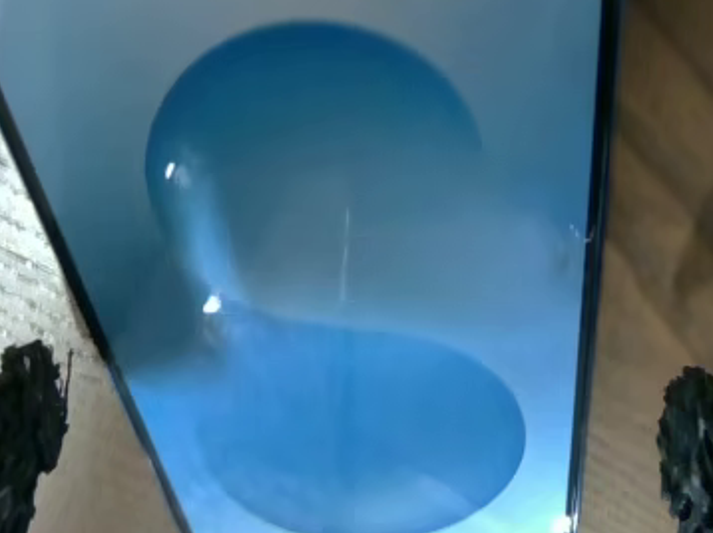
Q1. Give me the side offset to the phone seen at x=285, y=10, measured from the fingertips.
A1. left 0.3 in

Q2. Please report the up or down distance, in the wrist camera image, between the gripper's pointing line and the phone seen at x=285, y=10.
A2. up 2.2 in

